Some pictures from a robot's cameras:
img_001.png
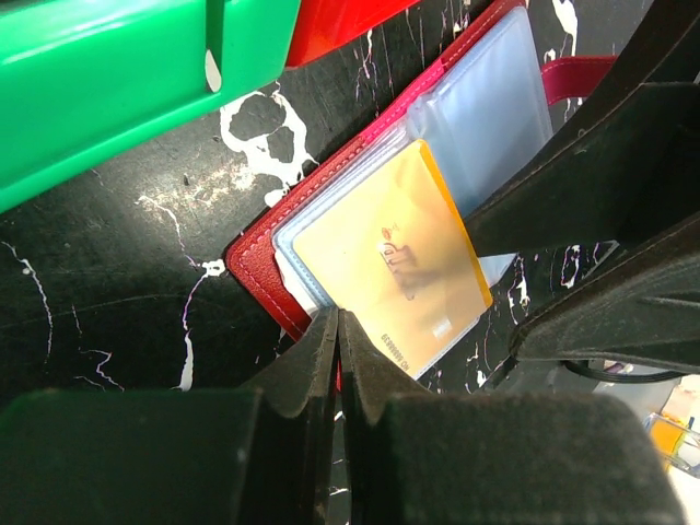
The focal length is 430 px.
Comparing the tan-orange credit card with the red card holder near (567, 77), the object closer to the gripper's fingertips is the tan-orange credit card.
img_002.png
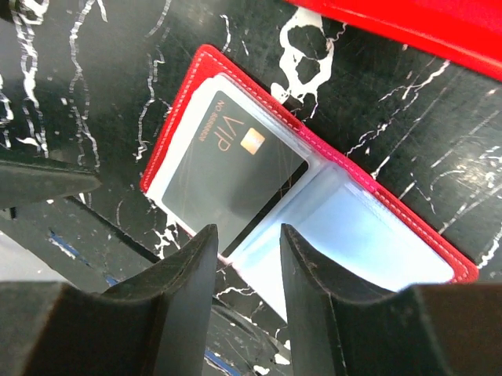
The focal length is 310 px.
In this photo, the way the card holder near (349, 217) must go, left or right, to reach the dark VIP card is left.
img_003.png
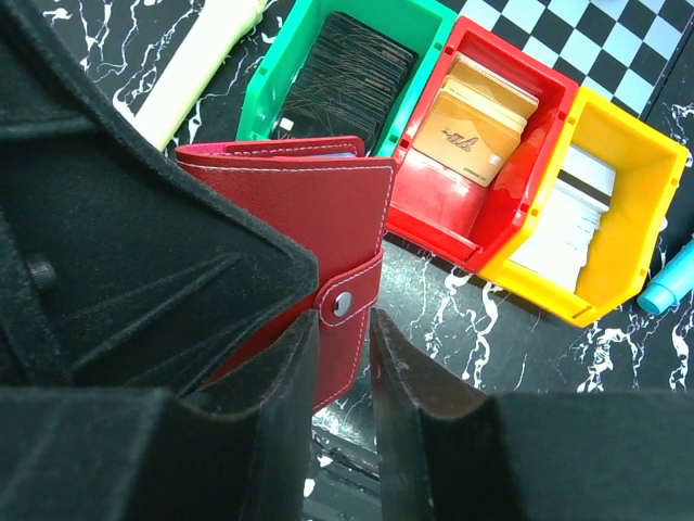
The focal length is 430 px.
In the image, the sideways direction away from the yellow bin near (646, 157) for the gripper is left.
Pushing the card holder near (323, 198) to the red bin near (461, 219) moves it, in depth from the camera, farther
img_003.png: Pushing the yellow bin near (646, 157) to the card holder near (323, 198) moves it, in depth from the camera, closer
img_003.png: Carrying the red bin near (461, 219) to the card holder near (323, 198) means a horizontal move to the left in the frame.
